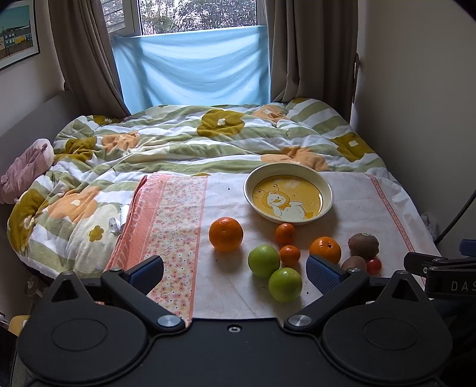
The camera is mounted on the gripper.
**the orange fruit seen at <225, 233>, width
Tell me briefly.**
Something like 0.061 meters.

